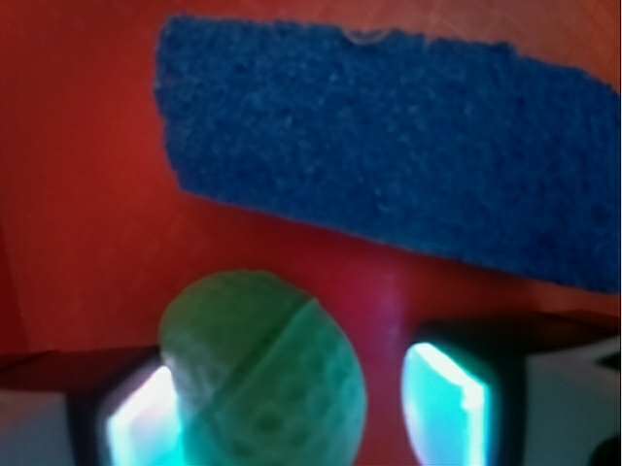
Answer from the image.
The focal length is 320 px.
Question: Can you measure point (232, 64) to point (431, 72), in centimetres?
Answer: 4.2

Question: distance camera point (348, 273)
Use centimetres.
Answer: 7.4

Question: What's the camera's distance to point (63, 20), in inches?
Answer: 2.7

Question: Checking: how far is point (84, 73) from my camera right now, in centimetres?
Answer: 7.2

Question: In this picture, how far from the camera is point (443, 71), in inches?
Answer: 2.5

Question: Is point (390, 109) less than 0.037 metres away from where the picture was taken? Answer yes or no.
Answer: No

